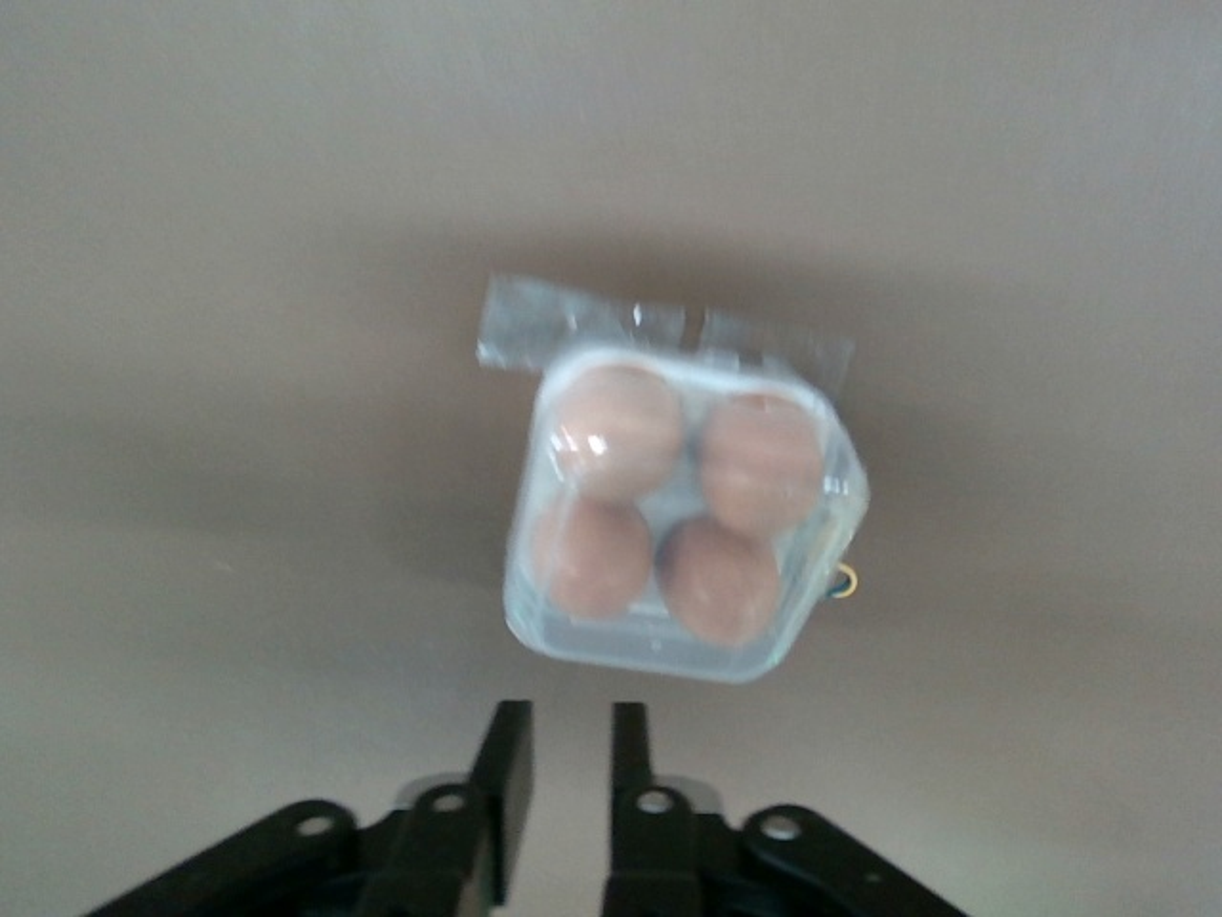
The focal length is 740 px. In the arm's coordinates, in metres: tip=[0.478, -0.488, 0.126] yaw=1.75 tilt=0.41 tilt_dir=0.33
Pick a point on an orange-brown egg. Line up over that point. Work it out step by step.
Orange-brown egg: at (760, 453)
Going straight down, the gripper lands at: (565, 524)
Error right in the picture: about 0.063 m
Error up in the picture: about 0.023 m
Picture right, in the arm's axes = (cos(yaw), sin(yaw)) = (cos(1.75), sin(1.75)) = (-0.178, 0.984)
Picture up, in the arm's axes = (-sin(yaw), cos(yaw)) = (-0.984, -0.178)
Move = error right * picture right + error up * picture up = 0.063 * (-0.178, 0.984) + 0.023 * (-0.984, -0.178) = (-0.034, 0.058) m
Goal = tip + move = (0.478, -0.488) + (-0.034, 0.058) = (0.444, -0.430) m
Length of the move = sqrt((-0.034)^2 + 0.058^2) = 0.067 m
Lined up already (within 0.02 m)? 0.067 >= 0.02, so no
